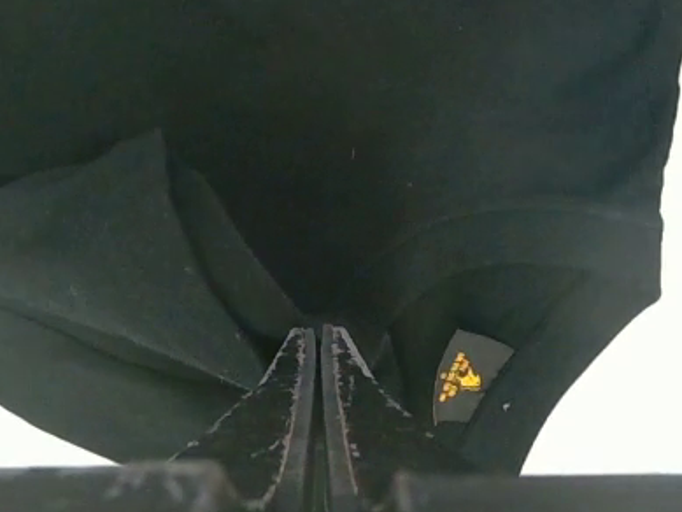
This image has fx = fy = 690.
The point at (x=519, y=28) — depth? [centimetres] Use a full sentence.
The distance from the camera to the point at (x=519, y=28) is 30.0 cm.

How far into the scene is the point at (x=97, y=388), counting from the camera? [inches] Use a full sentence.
The point at (x=97, y=388) lies at roughly 13.5 in from the camera.

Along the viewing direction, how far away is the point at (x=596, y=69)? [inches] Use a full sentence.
The point at (x=596, y=69) has a depth from the camera of 11.8 in.

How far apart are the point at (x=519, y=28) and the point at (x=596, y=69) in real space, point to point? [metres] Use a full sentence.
As the crow flies, the point at (x=519, y=28) to the point at (x=596, y=69) is 0.038 m.

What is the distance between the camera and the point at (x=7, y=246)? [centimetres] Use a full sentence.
Seen from the camera, the point at (x=7, y=246) lies at a depth of 30.2 cm.

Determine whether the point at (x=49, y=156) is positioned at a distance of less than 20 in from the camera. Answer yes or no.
Yes.

